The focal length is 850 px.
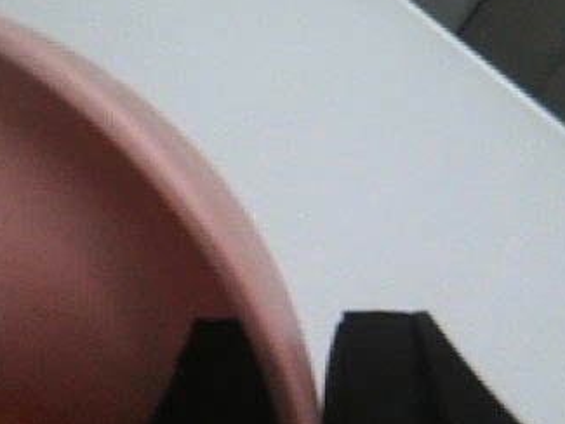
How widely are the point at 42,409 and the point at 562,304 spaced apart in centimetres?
40.4

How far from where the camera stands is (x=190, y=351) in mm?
124

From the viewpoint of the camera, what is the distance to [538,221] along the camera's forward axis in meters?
0.569

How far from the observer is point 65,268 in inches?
7.25

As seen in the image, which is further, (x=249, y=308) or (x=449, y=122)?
(x=449, y=122)

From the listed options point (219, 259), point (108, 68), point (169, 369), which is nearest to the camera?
point (219, 259)

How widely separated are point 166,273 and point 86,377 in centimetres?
3.0

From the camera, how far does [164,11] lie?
23.03 inches

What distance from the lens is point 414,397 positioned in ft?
0.372

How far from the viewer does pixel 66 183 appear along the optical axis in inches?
7.03

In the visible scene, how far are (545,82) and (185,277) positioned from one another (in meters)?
0.819

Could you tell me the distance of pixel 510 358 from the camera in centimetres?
48.3

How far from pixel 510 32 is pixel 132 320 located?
0.860 m

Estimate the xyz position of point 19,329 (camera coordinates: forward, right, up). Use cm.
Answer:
(18.7, -5.6, -2.5)

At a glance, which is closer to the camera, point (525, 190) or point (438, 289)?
point (438, 289)

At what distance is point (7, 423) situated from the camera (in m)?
0.184

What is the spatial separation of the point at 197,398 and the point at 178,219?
63 mm

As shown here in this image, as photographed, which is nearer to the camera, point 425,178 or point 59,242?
point 59,242

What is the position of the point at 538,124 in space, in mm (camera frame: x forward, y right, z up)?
(643, 195, 67)

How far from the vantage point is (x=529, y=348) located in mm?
493

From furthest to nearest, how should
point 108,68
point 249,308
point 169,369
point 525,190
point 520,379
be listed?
point 525,190 → point 108,68 → point 520,379 → point 169,369 → point 249,308

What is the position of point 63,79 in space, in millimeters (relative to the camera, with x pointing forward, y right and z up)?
(165, -42, 26)
